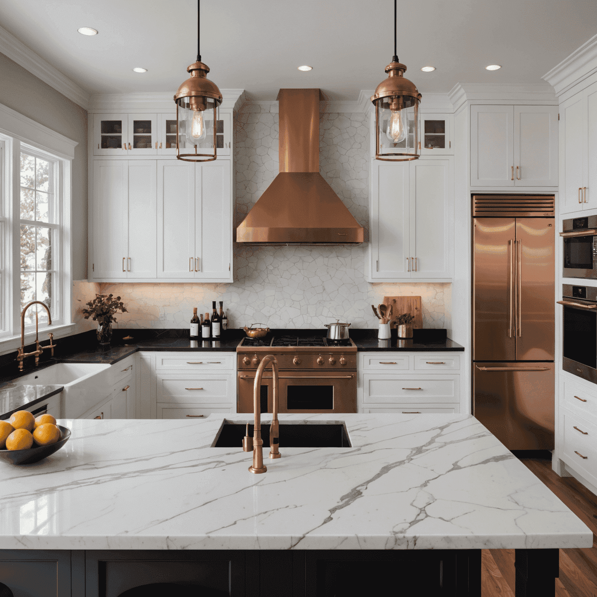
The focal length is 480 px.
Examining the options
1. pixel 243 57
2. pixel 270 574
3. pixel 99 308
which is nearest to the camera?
pixel 270 574

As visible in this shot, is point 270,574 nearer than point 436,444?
Yes

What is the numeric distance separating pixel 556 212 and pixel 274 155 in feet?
7.88

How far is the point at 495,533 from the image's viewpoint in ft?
3.74

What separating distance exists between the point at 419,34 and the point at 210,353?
2705 millimetres

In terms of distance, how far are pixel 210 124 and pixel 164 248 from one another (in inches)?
106

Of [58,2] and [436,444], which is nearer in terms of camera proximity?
[436,444]

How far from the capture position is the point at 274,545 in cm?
112

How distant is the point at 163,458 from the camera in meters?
1.58

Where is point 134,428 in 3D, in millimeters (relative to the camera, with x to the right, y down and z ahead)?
(-649, 514, 1902)

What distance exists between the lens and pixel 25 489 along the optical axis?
1.35 m

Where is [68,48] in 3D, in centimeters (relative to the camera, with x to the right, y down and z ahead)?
(-153, -166, 320)

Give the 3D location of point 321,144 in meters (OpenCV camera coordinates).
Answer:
(0.21, -1.40, 4.36)

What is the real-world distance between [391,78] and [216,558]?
1509 mm

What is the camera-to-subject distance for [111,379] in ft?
10.9

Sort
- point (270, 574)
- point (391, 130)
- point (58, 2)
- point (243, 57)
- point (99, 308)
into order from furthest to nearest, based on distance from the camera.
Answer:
point (99, 308) > point (243, 57) > point (58, 2) > point (391, 130) > point (270, 574)

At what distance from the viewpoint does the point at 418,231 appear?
4105 mm

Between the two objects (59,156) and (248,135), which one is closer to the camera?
(59,156)

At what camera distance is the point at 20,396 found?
2436 millimetres

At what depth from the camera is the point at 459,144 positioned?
404 cm

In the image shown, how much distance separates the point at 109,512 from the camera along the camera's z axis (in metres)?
1.23

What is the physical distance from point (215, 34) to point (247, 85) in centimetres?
91

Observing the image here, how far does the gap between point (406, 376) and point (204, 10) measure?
2.90 metres
